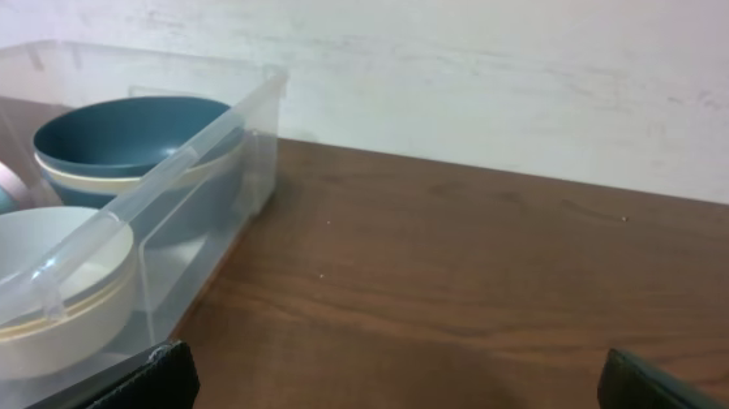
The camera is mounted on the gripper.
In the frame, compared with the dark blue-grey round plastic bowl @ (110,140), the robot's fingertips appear lower.
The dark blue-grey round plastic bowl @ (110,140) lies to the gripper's left.
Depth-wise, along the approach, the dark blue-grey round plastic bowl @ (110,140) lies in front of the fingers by 13 inches.
